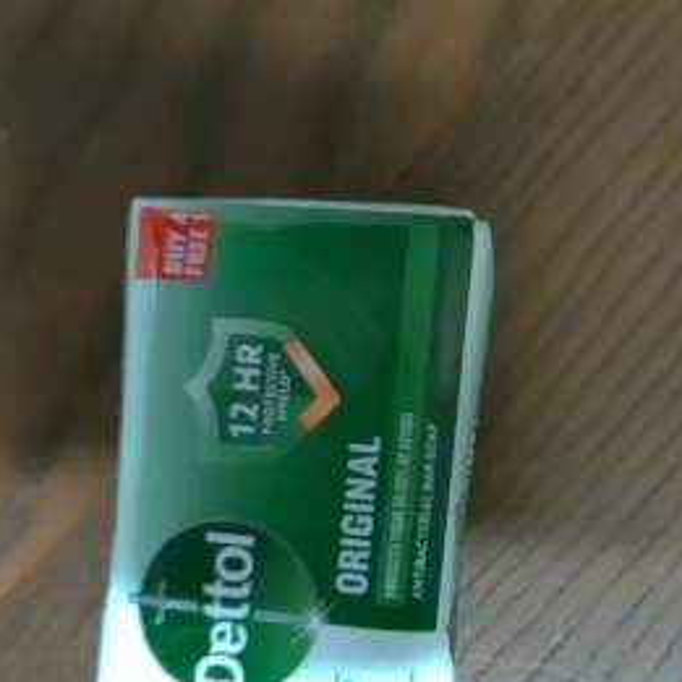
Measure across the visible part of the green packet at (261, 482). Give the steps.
True size ≈ 5.2 cm
Opposite edges: (122, 472), (464, 498)
Size in the image = √((464 − 122)² + (498 − 472)²) = 343 px
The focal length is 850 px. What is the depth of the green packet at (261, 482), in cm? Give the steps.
Distance = focal length × true size ÷ size in the image = 850 × 5.2 ÷ 343 = 12.9 cm
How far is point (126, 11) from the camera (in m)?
0.156
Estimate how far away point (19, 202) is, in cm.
16.0
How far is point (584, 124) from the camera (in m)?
0.146
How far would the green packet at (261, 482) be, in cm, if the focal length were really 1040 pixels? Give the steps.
Distance = focal length × true size ÷ size in the image = 1040 × 5.2 ÷ 343 = 15.8 cm
